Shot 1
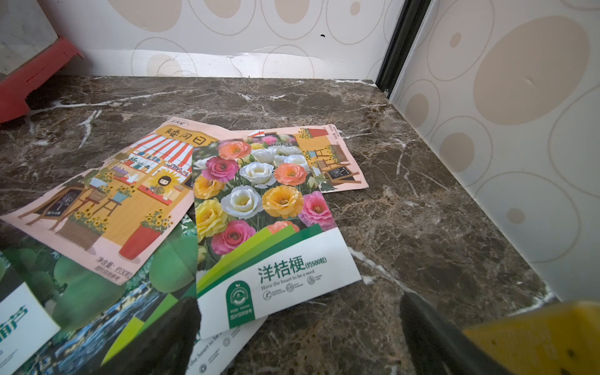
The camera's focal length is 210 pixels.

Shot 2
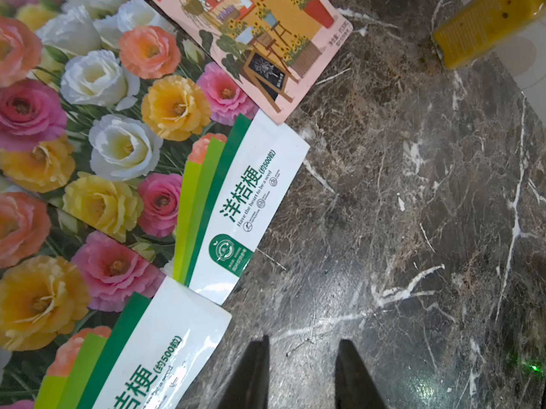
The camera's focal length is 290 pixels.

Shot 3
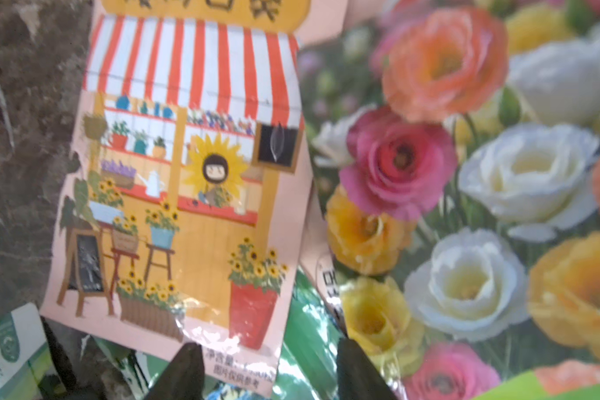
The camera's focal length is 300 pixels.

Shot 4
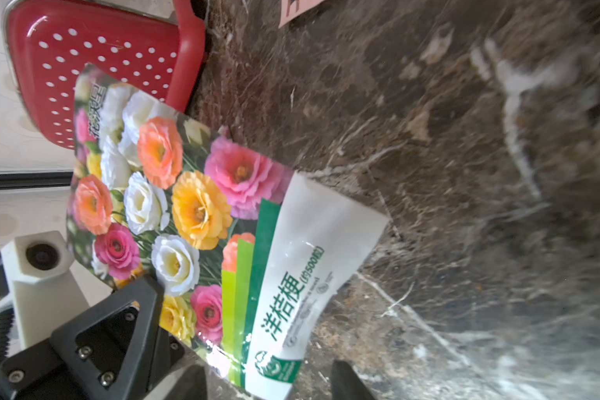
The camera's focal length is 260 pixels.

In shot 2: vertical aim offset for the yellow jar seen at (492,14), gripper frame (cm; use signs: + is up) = 10.5
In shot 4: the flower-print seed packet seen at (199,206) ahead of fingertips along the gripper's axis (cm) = 5.2
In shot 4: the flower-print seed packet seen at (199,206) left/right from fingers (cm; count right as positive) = -3.3
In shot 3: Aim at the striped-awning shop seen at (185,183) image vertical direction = up
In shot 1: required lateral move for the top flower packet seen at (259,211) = left
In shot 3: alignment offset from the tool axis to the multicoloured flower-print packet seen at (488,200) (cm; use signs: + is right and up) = 6.8, 4.4
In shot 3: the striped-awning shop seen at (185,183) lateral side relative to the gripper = left
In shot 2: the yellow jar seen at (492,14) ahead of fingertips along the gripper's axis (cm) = 21.8
